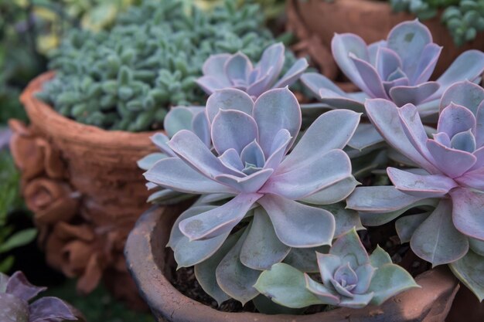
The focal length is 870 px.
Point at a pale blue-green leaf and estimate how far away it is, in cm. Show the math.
Position in the image: (236, 275)
Edge pixels: (232, 247), (242, 304)
Apparent size = √((242 − 232)² + (304 − 247)²) = 58 px
Physical size ≈ 3.8 cm
Distance from the camera = focal length × physical size ÷ apparent size = 870 × 3.8 ÷ 58 = 57.0 cm
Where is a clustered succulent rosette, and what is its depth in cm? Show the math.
Position in the image: (256, 188)
Edge pixels: (195, 274), (335, 110)
Apparent size = √((335 − 195)² + (274 − 110)²) = 216 px
Physical size ≈ 14.1 cm
Distance from the camera = focal length × physical size ÷ apparent size = 870 × 14.1 ÷ 216 = 56.8 cm
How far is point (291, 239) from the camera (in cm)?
54.2
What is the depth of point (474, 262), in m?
0.56
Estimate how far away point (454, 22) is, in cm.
79.8
